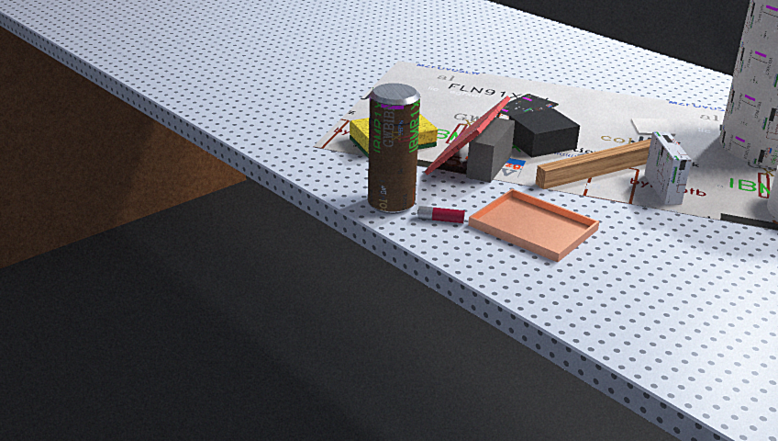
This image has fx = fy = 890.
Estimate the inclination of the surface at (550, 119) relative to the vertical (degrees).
Roughly 90 deg
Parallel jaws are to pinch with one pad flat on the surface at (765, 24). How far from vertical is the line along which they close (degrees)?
Roughly 90 deg
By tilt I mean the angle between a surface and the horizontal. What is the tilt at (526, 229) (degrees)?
Roughly 0 deg
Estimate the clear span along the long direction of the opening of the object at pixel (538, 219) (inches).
Roughly 4.1 inches
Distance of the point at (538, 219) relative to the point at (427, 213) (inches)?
Roughly 4.8 inches
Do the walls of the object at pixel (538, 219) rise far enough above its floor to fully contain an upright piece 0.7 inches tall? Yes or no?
No
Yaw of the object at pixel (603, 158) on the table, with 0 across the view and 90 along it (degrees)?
Roughly 28 deg
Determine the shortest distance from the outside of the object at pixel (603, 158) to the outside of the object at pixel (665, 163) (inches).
Roughly 0.9 inches
